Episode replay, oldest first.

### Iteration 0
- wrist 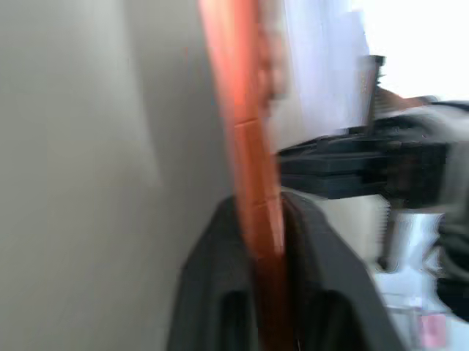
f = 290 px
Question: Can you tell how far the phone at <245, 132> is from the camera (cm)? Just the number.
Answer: 6.4

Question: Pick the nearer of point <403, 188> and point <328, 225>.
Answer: point <328, 225>

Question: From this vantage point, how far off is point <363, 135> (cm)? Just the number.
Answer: 15.3


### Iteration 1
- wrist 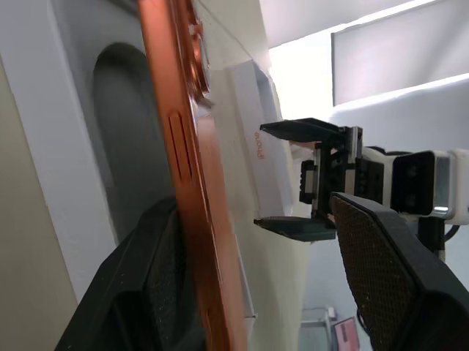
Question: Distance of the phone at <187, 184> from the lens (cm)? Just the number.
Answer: 8.1

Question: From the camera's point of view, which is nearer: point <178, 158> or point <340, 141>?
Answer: point <178, 158>

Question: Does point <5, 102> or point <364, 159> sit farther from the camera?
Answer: point <364, 159>

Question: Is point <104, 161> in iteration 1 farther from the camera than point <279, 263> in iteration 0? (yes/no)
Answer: Yes

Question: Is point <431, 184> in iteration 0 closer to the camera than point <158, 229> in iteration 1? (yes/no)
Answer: No

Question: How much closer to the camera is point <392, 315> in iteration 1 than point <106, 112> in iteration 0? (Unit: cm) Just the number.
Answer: 2.0

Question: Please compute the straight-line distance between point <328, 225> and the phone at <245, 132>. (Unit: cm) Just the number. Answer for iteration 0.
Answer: 3.0

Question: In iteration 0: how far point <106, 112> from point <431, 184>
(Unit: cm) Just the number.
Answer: 14.2

